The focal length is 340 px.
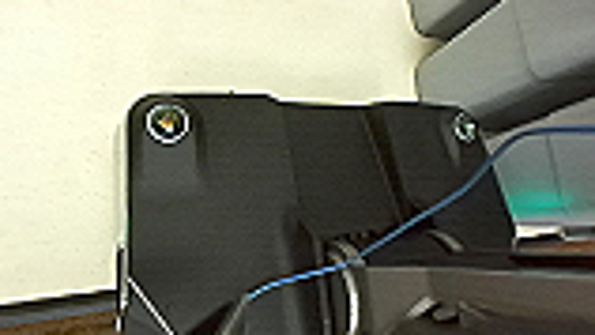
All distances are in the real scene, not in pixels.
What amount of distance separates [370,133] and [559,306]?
0.434 metres

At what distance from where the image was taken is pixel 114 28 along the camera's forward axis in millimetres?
744

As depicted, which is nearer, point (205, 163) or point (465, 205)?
point (205, 163)

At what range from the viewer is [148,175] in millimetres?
437

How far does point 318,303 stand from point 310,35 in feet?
2.458

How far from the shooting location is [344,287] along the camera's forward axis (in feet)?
1.281

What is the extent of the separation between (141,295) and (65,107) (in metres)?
0.484

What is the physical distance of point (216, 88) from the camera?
2.631 ft

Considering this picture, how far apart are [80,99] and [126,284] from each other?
18.60 inches

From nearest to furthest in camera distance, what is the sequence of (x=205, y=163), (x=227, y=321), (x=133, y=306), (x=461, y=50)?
(x=227, y=321) → (x=133, y=306) → (x=205, y=163) → (x=461, y=50)

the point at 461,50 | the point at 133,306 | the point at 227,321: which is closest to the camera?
the point at 227,321

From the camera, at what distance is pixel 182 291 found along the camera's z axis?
1.329ft

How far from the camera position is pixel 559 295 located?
0.220 metres

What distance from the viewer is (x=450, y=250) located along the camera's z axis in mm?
437

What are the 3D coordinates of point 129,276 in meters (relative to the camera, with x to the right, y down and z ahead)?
(-0.195, 0.127, 0.395)

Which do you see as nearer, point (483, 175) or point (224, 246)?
point (224, 246)

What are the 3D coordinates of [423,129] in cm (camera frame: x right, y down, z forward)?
(23.1, -6.9, 62.9)

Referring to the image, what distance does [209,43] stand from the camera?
82.1 cm

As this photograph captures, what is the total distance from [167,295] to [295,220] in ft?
0.596

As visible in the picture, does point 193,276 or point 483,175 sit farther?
point 483,175

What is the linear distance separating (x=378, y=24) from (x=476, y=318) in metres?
0.959

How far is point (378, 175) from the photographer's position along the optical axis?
0.597m

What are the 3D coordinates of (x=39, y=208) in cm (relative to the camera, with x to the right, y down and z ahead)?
(-47.9, 7.7, 62.9)
